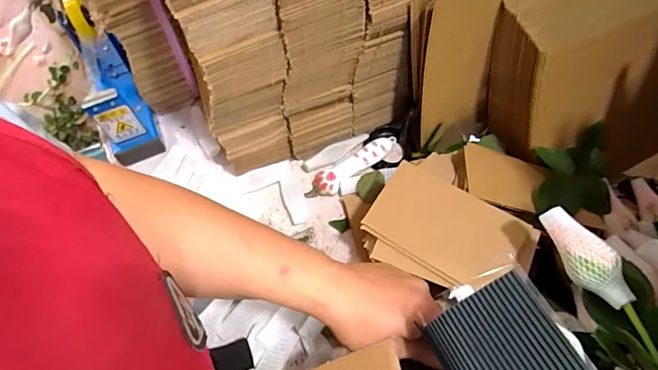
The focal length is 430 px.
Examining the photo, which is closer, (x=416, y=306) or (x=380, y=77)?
(x=416, y=306)

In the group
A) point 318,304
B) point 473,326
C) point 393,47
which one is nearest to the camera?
point 473,326

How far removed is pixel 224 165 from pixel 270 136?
0.310ft

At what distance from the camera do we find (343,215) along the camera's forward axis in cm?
52.9

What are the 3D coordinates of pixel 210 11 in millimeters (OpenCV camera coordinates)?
(-96, -141, 349)

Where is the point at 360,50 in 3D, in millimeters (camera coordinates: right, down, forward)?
(32, -139, 445)

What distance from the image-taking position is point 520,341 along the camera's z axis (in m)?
0.25

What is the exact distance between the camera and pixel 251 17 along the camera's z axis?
1.222 feet

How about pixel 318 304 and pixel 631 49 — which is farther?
pixel 631 49

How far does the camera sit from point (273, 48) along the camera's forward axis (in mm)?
400

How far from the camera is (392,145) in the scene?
1.832 feet

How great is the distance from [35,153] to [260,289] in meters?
0.17

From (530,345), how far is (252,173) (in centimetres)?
39.2

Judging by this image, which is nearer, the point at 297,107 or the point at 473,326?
the point at 473,326

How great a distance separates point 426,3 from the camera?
0.41 metres

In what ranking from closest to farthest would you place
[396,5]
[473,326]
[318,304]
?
[473,326] < [318,304] < [396,5]

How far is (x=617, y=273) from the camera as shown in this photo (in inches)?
12.10

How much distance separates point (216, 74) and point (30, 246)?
27.2 cm

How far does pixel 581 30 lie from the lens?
0.40 metres

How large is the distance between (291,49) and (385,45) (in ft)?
0.35

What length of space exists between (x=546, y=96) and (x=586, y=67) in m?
0.04

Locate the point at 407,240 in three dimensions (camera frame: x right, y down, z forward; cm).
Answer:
(7.6, 5.4, 41.6)

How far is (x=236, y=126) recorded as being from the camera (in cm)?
47.3
